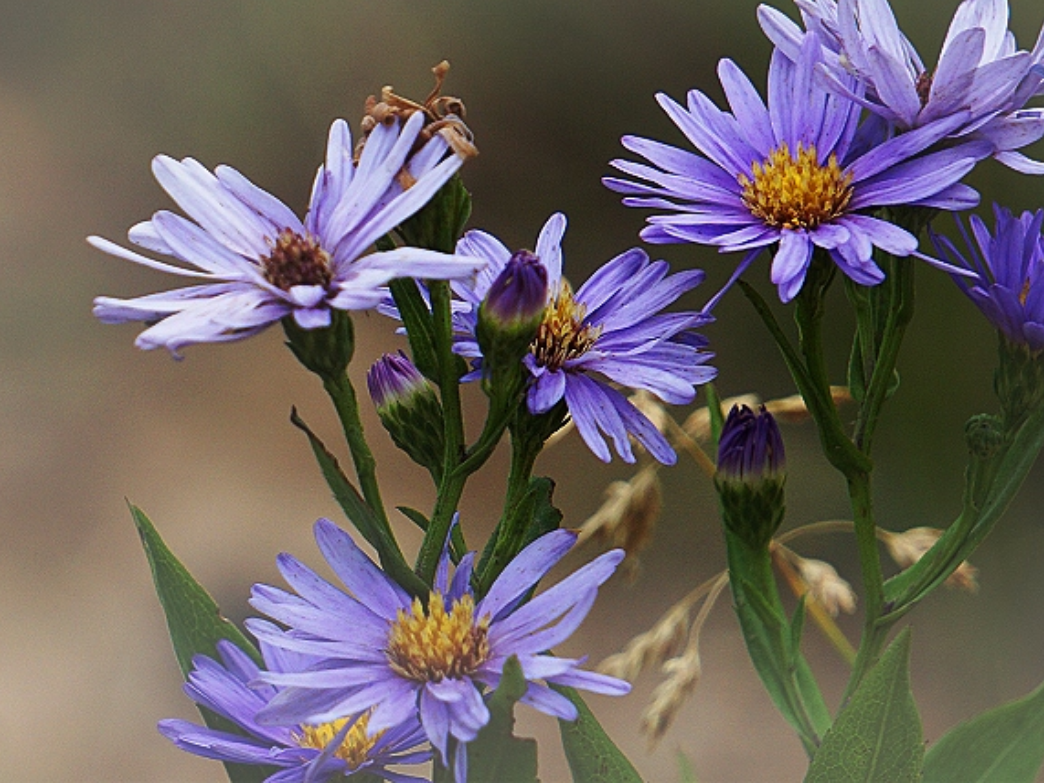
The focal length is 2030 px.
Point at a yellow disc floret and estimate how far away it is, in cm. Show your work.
Pixel: (796, 189)
Opposite edges: (741, 187), (852, 191)
Span in the image = √((852 - 741)² + (191 - 187)²) = 111 px
Real span ≈ 1.0 cm
Depth = focal length × real span / span in the image = 2030 × 1.0 / 111 = 18.3 cm
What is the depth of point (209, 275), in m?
0.165
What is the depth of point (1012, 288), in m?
0.186
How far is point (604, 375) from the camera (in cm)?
17.9
